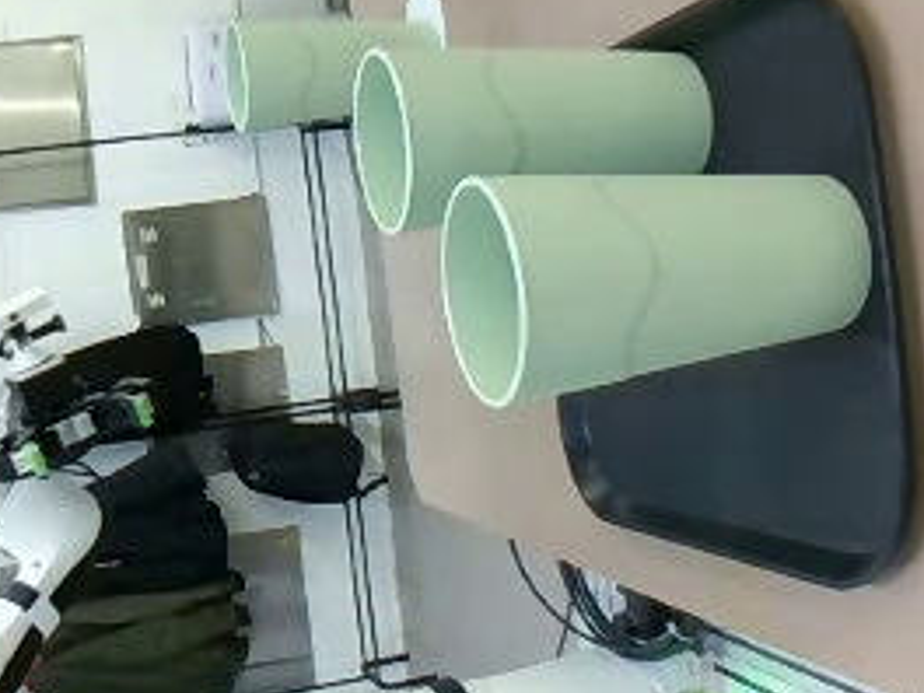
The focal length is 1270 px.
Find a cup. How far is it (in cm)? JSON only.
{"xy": [582, 281], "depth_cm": 43.5}
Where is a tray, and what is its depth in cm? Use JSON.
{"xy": [768, 456], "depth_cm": 57.4}
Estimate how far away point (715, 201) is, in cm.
46.1
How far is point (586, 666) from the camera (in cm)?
101.0
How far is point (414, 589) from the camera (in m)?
4.291
